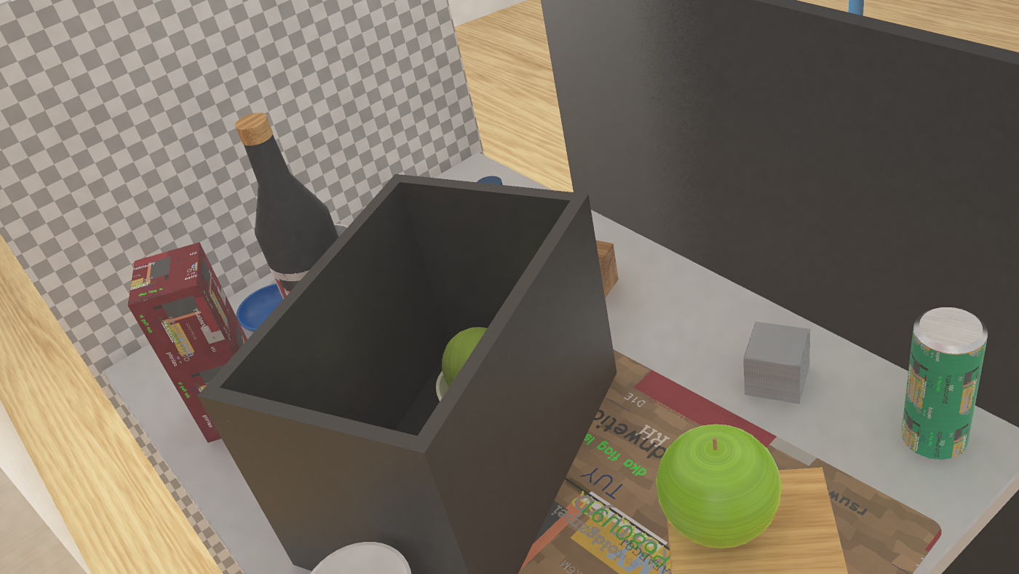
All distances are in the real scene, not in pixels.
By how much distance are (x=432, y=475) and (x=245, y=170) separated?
62.1 centimetres

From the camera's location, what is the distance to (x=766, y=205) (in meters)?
1.17

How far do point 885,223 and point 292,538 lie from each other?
0.70m

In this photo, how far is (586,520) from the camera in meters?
0.82

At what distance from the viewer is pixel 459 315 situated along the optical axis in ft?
3.21

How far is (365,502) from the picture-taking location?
698 mm

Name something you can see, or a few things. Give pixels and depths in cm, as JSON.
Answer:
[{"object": "cube", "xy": [776, 362], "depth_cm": 85.1}, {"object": "can", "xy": [942, 382], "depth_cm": 73.8}]

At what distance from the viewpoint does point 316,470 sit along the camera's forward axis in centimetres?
69.8

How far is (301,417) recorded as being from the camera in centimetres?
66.3

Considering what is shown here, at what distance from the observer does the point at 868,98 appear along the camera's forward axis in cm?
95.8

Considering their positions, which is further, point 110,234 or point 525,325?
point 110,234

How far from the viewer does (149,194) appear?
1.06m

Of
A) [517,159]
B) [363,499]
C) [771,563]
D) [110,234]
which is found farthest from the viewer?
[517,159]

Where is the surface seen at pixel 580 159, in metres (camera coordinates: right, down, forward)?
(0.110, -0.198, 1.446)

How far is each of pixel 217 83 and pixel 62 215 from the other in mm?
222

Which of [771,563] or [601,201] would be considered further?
[601,201]

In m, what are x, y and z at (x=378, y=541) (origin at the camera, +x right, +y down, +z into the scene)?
(-0.103, 0.199, 0.733)

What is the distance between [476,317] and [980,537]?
72.0 centimetres
